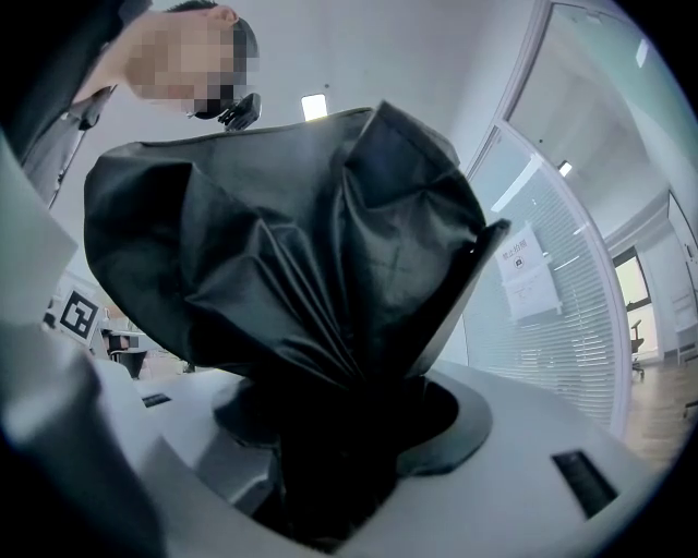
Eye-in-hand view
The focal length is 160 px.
> How far back from the lens is point column 495, row 294, in cm? A rough figure will do. Use a full sentence.
The distance between the lens and point column 495, row 294 is 88 centimetres.
> Determine the additional camera distance of point column 464, row 334 over point column 484, row 286. In cm, please. A rough figure will do. Use a full sentence.
Relative to the camera, point column 464, row 334 is deeper than point column 484, row 286 by 22 centimetres.
> From the camera, how far is point column 478, row 298, in cm? A rough figure will do. Use a full sentence.
The distance from the camera to point column 478, row 298 comes out to 105 centimetres.
> Work out how far point column 452, row 344 is from the camera's viewpoint. In cm, please. A rough figure will do. Use a full sentence.
In camera coordinates, point column 452, row 344 has a depth of 137 centimetres.
> Depth estimate for point column 467, row 351, please. In cm, please. A rough figure will do. Use a full sentence.
The z-distance from the camera to point column 467, row 351 is 114 centimetres.
> depth from camera for point column 480, row 283
In cm, please. A rough figure will do. Use a full sentence.
Looking through the camera, point column 480, row 283 is about 103 centimetres away.
